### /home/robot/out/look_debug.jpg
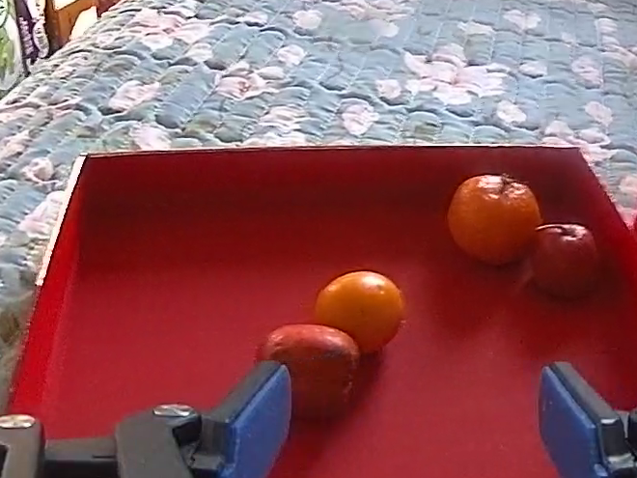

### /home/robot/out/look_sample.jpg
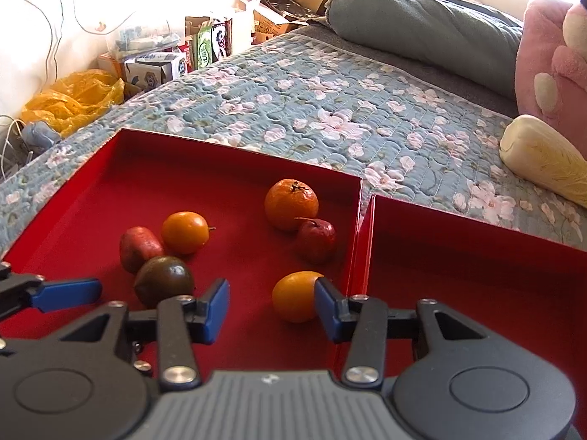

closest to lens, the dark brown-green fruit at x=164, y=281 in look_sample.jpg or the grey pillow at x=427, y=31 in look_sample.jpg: The dark brown-green fruit
